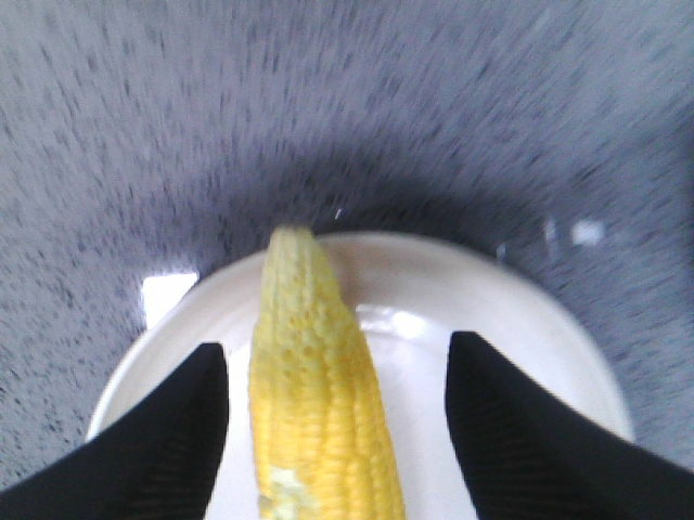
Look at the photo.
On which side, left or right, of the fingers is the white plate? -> right
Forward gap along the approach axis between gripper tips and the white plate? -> approximately 2.9 in
